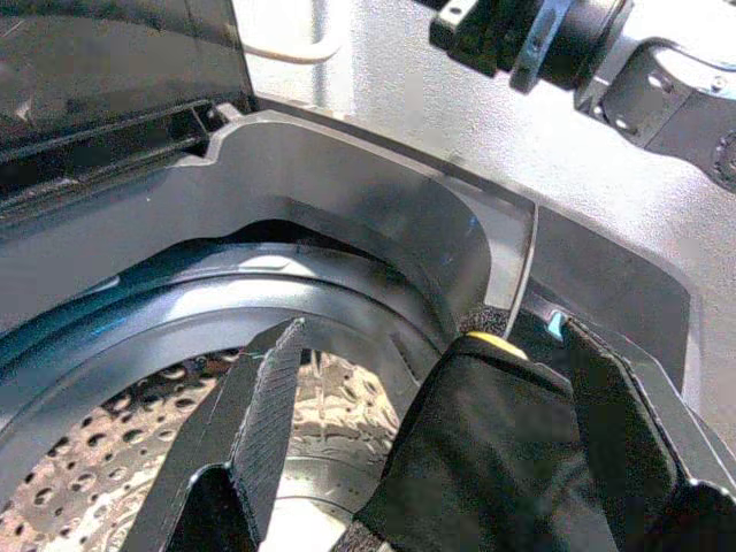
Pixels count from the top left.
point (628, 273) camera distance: 277 mm
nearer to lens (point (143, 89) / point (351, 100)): point (143, 89)
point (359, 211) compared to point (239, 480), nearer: point (239, 480)
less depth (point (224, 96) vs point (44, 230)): point (44, 230)
